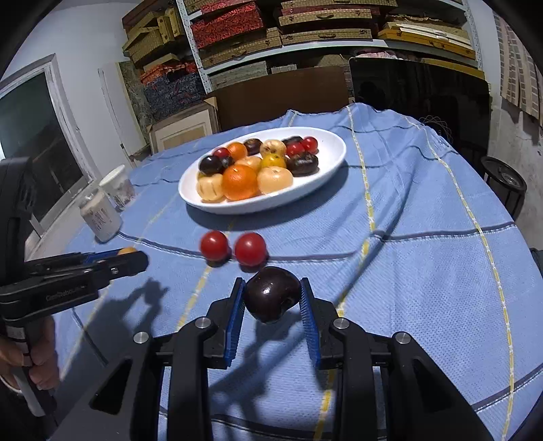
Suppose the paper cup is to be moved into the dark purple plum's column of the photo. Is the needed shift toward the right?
yes

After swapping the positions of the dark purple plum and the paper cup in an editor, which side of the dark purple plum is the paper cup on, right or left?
right

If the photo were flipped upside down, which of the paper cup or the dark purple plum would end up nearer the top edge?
the dark purple plum

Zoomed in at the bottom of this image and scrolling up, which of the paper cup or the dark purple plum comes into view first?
the dark purple plum

